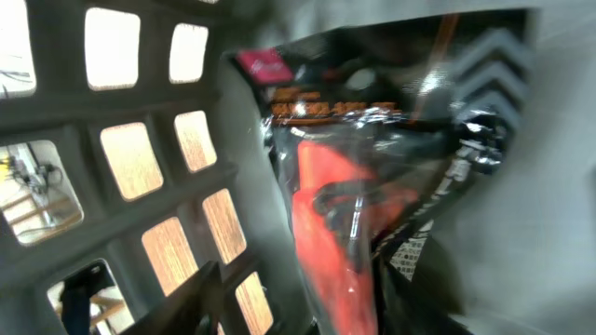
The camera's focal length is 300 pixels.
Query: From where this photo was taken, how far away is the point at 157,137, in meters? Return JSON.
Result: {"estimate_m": 0.088}
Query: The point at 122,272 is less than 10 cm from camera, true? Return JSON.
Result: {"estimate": true}
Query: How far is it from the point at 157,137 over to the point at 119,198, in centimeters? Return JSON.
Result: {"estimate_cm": 2.0}
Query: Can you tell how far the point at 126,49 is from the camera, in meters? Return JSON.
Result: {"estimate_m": 0.074}
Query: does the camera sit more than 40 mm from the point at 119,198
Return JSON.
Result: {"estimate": true}
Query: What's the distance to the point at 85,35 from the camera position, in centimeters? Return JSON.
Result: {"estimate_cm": 6.5}
